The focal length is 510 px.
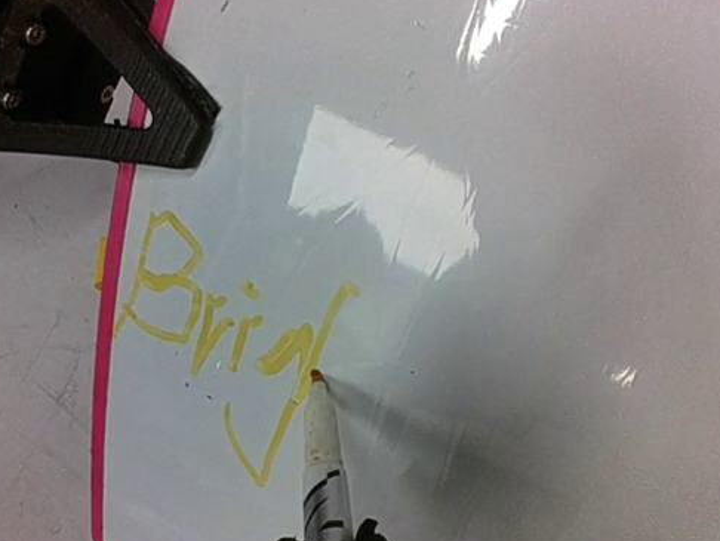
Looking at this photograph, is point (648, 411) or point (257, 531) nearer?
point (648, 411)

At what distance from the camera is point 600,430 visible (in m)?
0.12

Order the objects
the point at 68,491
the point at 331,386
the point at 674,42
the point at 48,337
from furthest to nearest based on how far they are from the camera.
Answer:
the point at 48,337 > the point at 68,491 > the point at 331,386 > the point at 674,42

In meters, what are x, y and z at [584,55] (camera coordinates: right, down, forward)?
(0.051, -0.049, 0.101)

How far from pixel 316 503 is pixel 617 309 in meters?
0.08

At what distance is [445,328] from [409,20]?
0.244 feet

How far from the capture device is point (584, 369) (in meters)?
0.11

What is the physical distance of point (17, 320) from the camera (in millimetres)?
299

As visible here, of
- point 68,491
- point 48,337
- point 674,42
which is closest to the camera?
point 674,42

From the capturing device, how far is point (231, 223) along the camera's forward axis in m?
0.13

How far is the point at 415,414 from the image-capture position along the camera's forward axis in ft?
0.42

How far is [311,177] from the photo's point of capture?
0.12 meters

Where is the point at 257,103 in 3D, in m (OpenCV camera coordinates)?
(-0.026, -0.043, 0.125)

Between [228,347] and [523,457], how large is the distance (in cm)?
8.7

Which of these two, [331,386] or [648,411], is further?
[331,386]

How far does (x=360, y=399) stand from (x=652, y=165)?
3.68 inches

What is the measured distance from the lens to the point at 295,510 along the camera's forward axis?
14.6 cm

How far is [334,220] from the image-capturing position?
0.412 ft

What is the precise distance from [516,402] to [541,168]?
57 mm

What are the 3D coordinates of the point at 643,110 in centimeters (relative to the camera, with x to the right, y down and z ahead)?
(6.4, -3.7, 10.0)

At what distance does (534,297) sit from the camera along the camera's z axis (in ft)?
0.38

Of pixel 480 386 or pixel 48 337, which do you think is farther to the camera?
pixel 48 337

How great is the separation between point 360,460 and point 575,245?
0.08 m
